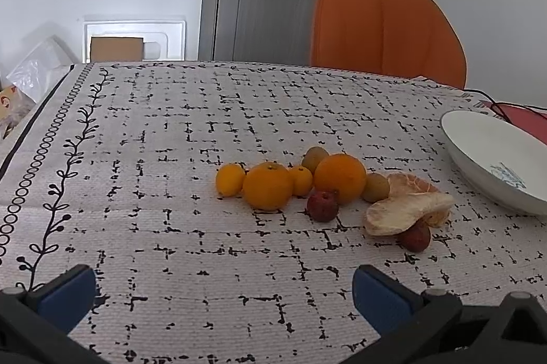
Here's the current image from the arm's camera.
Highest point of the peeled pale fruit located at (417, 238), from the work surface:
1.8 cm.
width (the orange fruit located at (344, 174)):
4.2 cm.
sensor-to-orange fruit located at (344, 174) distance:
29.7 cm.
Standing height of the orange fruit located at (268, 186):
2.9 cm.
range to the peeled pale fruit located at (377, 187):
31.2 cm.
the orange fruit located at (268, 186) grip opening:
3.8 cm.
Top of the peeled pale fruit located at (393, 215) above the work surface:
2.8 cm.
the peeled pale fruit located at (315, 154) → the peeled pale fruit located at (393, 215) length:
9.4 cm.
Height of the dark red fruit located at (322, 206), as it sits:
1.6 cm.
